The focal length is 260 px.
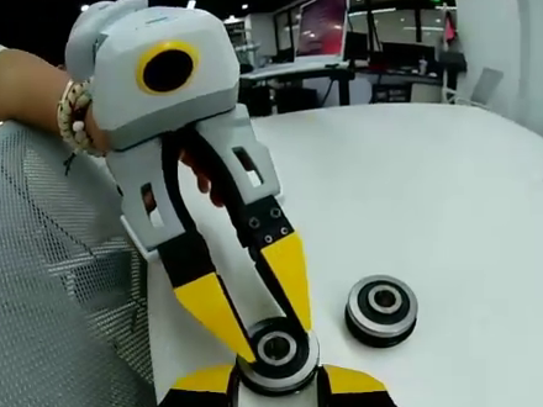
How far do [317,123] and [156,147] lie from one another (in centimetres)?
42.8

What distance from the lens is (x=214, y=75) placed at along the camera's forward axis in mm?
114

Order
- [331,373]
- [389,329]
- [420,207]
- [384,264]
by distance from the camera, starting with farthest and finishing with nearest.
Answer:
[420,207], [384,264], [389,329], [331,373]

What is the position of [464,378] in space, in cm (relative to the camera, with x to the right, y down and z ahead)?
(11.0, 9.4, 9.1)

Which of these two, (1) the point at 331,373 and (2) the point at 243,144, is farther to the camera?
(2) the point at 243,144

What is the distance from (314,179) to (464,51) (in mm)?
2451

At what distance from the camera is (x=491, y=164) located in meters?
0.317

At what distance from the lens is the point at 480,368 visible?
0.092m

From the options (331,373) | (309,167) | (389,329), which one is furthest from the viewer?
(309,167)

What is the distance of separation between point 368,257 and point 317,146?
0.244m

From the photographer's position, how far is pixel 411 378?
4.01 inches

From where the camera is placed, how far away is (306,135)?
0.443 metres

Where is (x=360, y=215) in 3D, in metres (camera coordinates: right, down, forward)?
(0.082, 0.010, 0.231)

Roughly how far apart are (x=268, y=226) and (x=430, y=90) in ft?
7.967

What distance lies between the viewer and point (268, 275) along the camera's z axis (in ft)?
0.410

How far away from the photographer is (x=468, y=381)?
3.48 inches

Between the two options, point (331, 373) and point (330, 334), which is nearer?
point (331, 373)

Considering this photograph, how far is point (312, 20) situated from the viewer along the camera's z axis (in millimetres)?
665

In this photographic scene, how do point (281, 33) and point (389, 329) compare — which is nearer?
point (389, 329)

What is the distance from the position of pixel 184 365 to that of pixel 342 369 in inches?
3.66

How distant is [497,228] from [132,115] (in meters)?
0.312

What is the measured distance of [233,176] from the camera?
132 mm

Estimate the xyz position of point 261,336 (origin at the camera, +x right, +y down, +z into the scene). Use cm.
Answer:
(-0.6, 6.8, 12.1)
